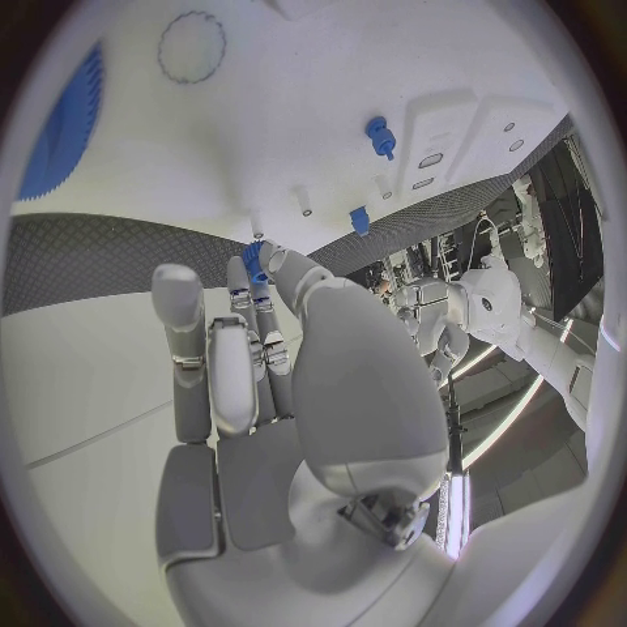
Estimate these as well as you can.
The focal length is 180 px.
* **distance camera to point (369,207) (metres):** 0.186
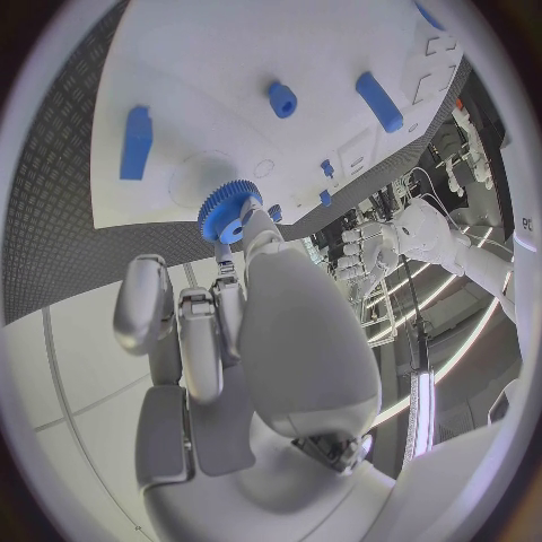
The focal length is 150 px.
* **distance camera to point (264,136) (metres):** 0.104
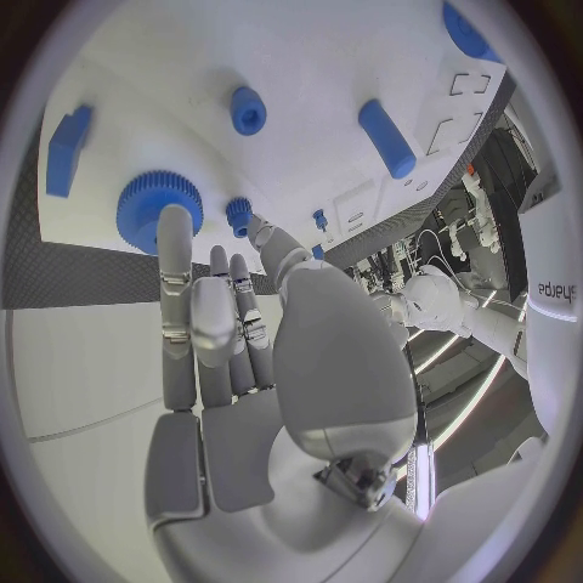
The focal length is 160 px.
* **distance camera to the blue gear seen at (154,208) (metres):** 0.071
